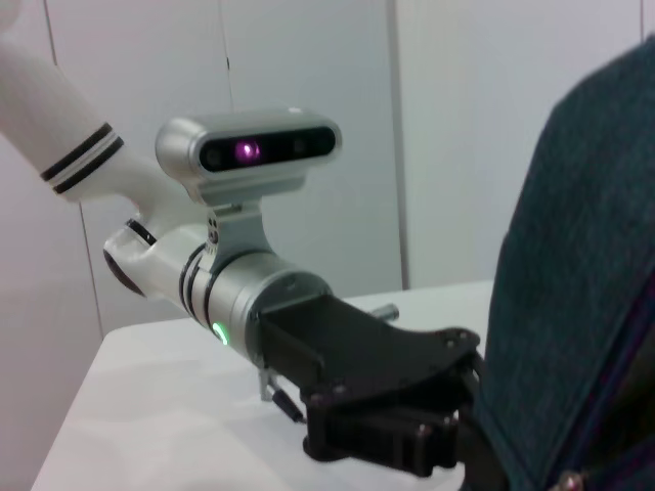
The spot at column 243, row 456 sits 0.41 m from the camera.
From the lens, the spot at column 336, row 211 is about 1.34 m away.
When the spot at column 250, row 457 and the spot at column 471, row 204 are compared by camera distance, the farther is the spot at column 471, row 204.
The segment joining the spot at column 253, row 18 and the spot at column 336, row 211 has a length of 0.42 m.
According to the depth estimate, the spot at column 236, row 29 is 1.23 m from the camera.
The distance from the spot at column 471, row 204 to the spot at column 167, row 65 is 0.67 m.
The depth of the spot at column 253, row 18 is 1.22 m.
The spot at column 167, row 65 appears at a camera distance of 1.24 m.
